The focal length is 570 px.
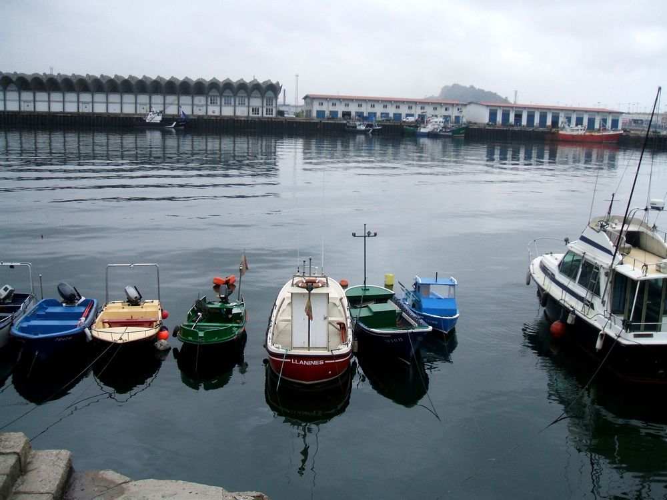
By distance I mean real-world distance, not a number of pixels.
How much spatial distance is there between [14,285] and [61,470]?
1498 cm

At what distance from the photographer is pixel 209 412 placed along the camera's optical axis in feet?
43.2

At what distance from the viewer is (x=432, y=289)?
19.0 metres

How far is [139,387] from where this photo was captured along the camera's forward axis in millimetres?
14305

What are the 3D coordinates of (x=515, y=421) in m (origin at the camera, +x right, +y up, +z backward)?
(4.19, -3.96, -13.15)

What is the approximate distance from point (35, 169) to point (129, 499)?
48593mm

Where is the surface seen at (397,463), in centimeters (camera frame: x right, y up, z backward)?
(130, -430, -1148)

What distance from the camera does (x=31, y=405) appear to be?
1316cm

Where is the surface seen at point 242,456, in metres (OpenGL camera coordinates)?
(-1.84, -4.18, -11.53)

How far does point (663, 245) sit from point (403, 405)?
29.5 feet

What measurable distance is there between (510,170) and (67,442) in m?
63.1

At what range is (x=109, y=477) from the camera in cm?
905

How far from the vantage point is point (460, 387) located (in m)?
14.7

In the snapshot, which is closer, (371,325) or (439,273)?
(371,325)

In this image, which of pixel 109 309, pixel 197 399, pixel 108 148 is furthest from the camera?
pixel 108 148

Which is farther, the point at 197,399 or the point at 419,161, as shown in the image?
the point at 419,161

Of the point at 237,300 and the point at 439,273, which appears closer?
the point at 237,300

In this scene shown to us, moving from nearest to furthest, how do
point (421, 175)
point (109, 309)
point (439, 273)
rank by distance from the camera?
point (109, 309) < point (439, 273) < point (421, 175)

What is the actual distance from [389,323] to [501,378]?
335cm

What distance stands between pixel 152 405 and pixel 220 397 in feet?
5.19

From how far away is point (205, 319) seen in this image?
646 inches

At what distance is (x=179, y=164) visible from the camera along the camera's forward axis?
59094 mm

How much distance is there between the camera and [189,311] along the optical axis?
16.8 m
